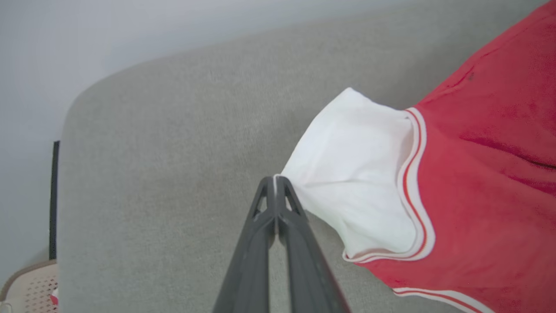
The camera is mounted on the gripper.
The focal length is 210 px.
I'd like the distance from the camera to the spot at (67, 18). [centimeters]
~32.8 cm.
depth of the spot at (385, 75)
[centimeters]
~29.0 cm.
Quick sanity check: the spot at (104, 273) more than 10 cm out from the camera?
Yes.
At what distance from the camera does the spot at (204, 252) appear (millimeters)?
~230 mm.
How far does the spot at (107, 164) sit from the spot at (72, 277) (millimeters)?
~138 mm.
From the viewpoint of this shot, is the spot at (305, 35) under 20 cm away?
No.
